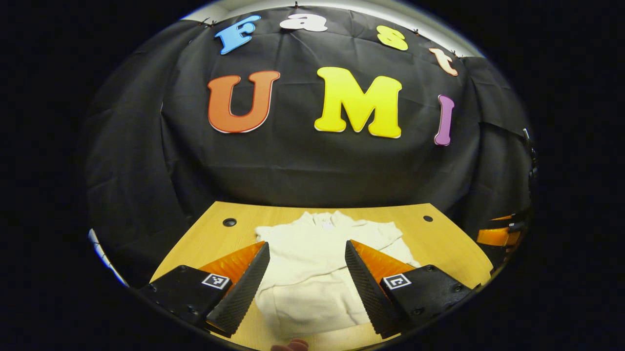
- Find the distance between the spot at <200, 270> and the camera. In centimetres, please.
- 7 centimetres
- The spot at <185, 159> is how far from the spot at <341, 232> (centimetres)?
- 72 centimetres
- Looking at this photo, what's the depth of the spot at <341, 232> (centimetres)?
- 46 centimetres
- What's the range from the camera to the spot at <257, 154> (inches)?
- 21 inches
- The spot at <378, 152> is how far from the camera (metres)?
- 0.54 metres
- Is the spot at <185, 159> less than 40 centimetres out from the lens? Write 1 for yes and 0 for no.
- 0
